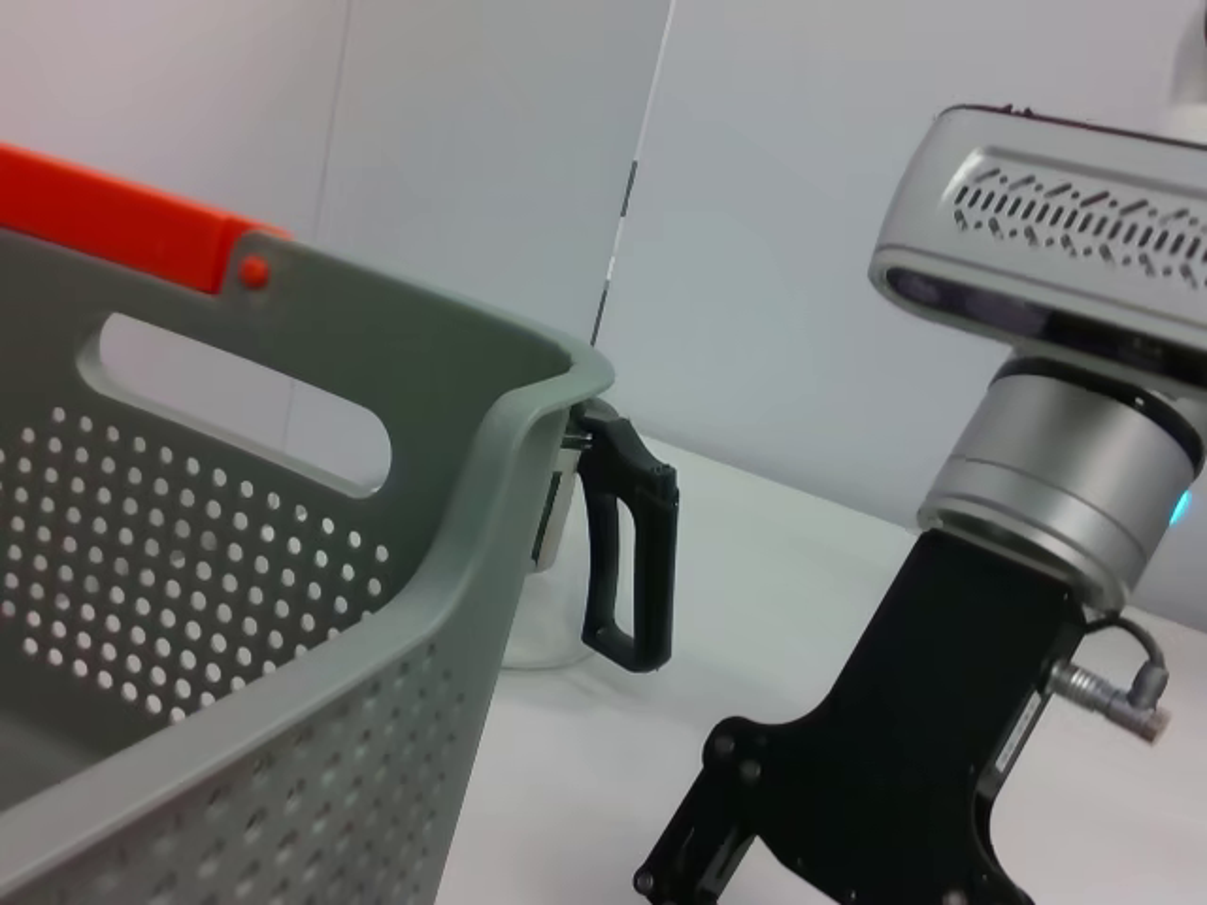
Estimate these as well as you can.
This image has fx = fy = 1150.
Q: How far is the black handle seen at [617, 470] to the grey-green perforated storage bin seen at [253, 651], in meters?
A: 0.182 meters
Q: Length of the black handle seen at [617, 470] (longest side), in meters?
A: 0.109 meters
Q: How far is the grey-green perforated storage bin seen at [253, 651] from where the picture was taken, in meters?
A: 0.344 meters
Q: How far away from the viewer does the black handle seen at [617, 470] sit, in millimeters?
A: 477 millimeters
